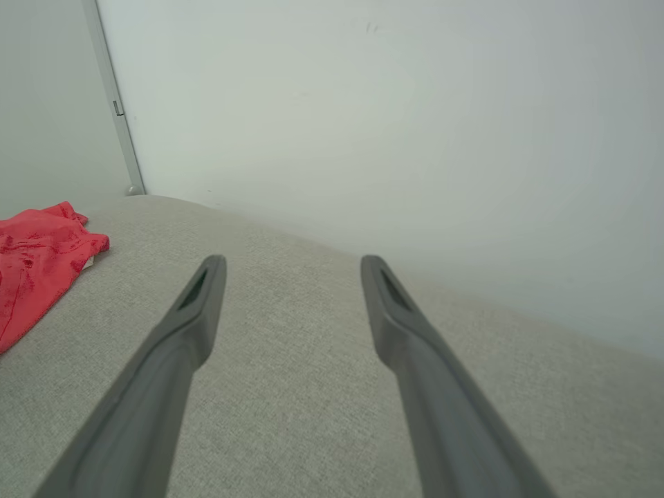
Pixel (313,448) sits 21.2 cm from the camera.
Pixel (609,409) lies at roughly 26.2 cm from the camera.
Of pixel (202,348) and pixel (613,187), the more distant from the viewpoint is pixel (613,187).
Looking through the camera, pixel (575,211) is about 44.1 cm away.
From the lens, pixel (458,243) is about 52.9 cm away.
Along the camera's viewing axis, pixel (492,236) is 50.2 cm out.
